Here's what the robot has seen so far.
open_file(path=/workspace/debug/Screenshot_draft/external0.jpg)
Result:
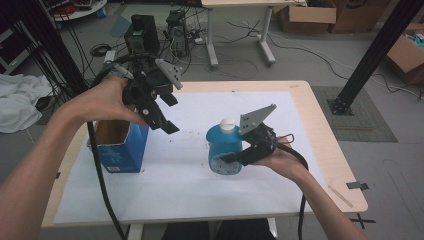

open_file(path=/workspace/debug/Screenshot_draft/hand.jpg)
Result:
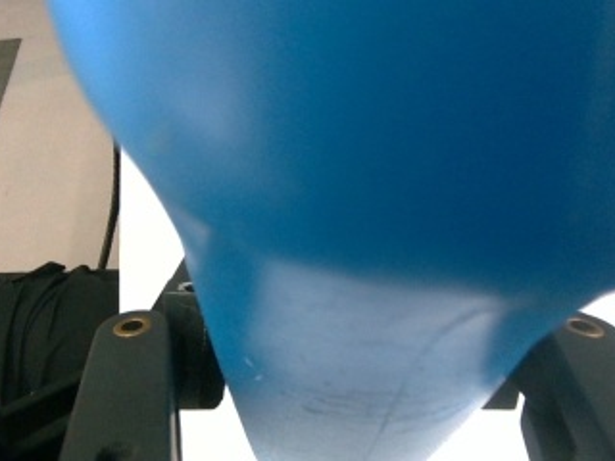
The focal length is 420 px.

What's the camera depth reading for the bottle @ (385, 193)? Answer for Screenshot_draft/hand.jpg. around 4.2cm
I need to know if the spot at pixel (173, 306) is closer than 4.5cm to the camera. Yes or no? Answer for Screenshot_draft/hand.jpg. no
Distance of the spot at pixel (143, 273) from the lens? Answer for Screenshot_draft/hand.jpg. around 27.5cm
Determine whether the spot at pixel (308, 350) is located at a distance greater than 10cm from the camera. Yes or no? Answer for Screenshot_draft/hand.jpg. no
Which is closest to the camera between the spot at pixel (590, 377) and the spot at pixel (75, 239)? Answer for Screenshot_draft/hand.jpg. the spot at pixel (590, 377)
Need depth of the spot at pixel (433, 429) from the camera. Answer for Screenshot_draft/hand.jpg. around 8.1cm
